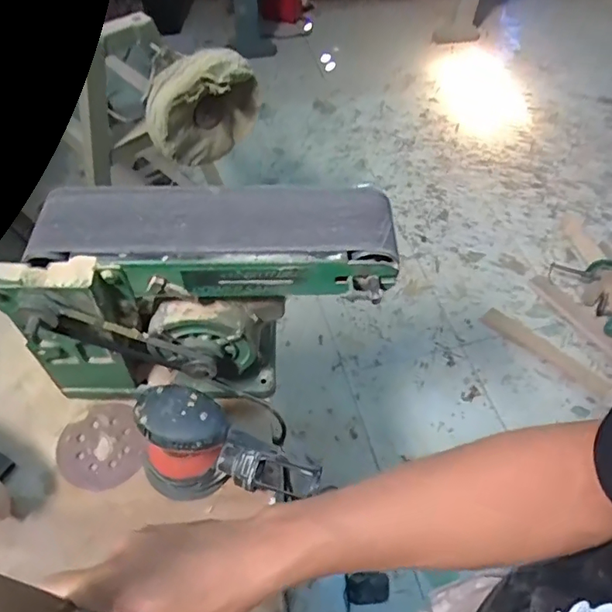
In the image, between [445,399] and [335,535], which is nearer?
[335,535]

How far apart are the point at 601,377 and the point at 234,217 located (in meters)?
1.508

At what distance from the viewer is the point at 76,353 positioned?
639 millimetres

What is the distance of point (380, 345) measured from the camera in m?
1.630

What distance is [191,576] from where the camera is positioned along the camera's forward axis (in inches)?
11.85

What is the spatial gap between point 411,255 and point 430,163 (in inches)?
20.50

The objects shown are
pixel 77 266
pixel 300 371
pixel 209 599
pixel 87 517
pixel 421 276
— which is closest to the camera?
pixel 209 599

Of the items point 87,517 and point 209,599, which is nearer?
point 209,599

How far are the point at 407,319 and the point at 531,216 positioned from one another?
0.764 m

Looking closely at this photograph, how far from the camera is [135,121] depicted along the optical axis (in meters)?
1.252

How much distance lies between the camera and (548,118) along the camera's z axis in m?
2.308

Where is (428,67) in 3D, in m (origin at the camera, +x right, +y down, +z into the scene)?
(0.567, -1.108, 2.359)

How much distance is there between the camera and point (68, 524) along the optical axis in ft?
2.076

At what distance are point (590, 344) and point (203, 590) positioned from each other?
1.675 meters

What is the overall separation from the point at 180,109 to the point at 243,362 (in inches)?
23.57

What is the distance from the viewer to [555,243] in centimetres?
195.1

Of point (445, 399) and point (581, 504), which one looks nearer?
point (581, 504)

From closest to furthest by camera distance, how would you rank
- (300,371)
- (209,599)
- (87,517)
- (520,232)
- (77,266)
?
(209,599)
(77,266)
(87,517)
(300,371)
(520,232)

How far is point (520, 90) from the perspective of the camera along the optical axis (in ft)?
8.251

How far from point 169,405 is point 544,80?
2.581 m

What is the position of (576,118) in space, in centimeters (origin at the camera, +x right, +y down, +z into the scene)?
(125.7, -86.9, 235.6)

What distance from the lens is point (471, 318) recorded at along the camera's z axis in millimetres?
1692

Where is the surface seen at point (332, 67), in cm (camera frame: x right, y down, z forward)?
(12.2, -108.7, 231.4)
